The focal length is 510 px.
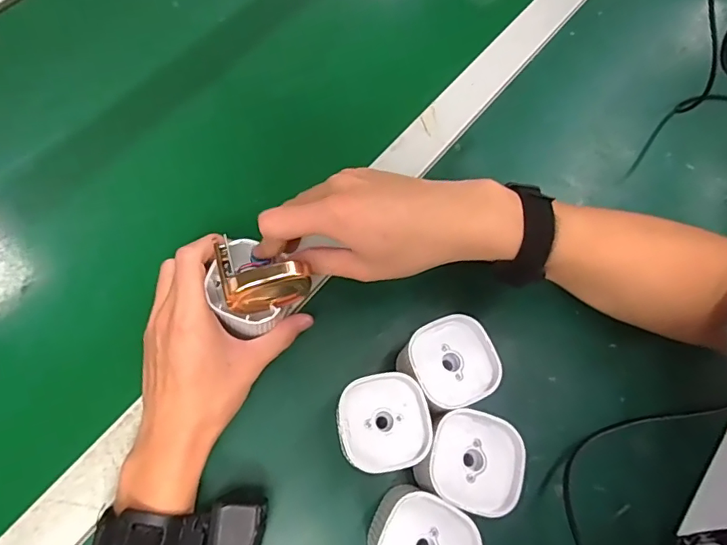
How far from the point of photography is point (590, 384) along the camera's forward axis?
402mm

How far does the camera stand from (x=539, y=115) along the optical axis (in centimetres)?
48.6

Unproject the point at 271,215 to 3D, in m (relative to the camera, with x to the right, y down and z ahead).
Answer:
(-0.056, -0.036, 0.306)

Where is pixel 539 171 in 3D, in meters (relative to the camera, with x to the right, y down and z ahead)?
(0.163, -0.095, 0.466)

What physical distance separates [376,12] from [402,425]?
1.437 ft

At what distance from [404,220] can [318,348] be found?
140 mm

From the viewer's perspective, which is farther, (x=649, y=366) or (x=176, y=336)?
(x=649, y=366)

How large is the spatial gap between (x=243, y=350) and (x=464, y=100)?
30.8 cm

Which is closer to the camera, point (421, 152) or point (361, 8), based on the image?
point (421, 152)

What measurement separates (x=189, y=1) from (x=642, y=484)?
592 mm

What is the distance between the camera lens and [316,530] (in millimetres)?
364

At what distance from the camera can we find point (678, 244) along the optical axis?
34.3 cm

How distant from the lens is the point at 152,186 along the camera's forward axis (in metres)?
0.457

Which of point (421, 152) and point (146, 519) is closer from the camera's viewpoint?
point (146, 519)

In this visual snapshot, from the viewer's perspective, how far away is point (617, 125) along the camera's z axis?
49.2 centimetres

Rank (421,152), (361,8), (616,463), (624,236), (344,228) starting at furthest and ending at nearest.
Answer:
(361,8)
(421,152)
(616,463)
(624,236)
(344,228)

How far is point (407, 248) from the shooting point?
12.29 inches

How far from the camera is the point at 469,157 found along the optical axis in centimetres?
46.0

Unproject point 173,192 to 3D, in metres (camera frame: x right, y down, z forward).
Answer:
(-0.179, -0.077, 0.467)

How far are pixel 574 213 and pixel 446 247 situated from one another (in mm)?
94

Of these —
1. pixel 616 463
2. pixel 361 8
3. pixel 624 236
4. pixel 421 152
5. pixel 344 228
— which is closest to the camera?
pixel 344 228

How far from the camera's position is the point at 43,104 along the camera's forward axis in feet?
1.525

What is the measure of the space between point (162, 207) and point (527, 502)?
1.250 ft
